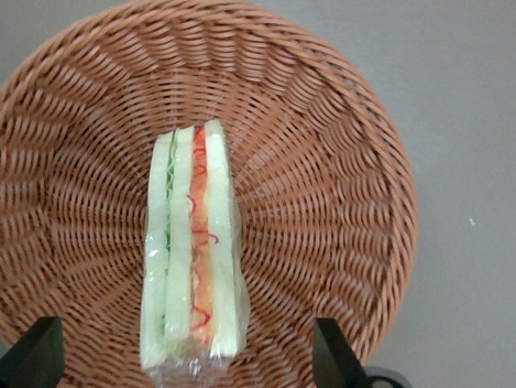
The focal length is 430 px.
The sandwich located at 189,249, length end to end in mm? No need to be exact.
151
